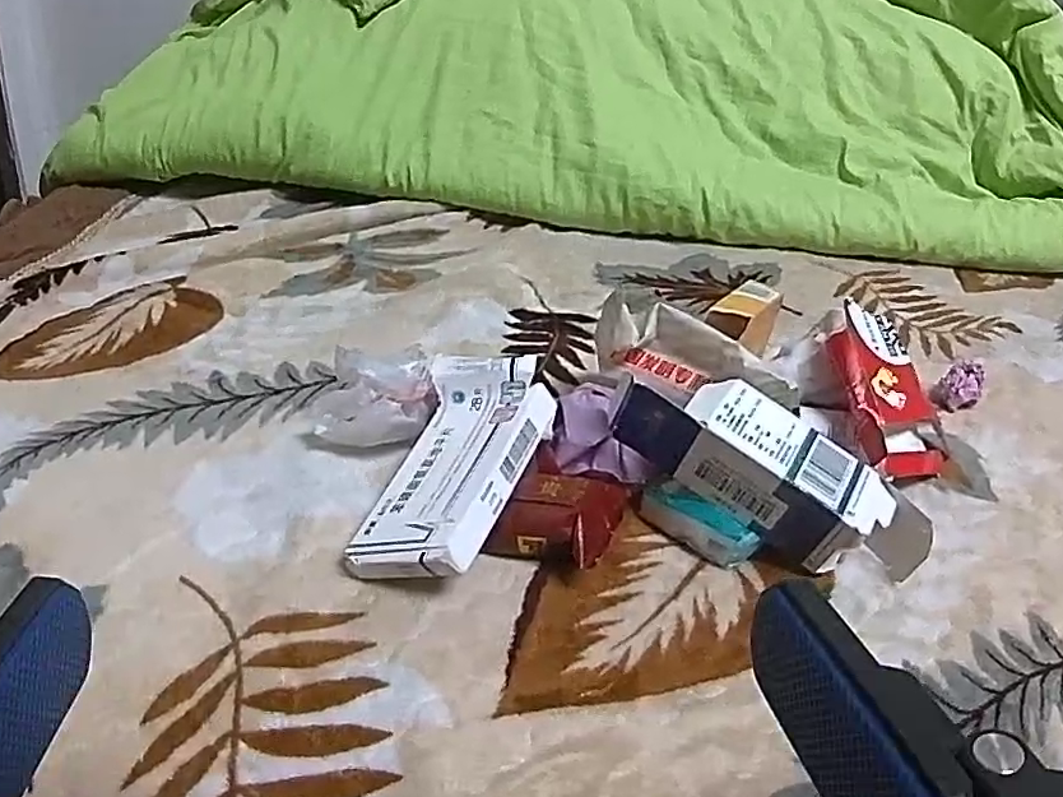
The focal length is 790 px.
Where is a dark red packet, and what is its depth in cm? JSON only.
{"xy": [556, 522], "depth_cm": 29.9}
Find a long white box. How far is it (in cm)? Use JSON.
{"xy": [454, 483], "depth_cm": 31.1}
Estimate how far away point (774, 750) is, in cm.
22.1
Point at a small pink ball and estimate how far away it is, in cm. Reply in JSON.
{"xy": [964, 385], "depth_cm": 39.4}
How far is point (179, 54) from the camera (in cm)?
77.2
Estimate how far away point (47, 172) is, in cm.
78.0
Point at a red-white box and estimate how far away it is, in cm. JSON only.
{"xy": [887, 388], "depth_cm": 33.8}
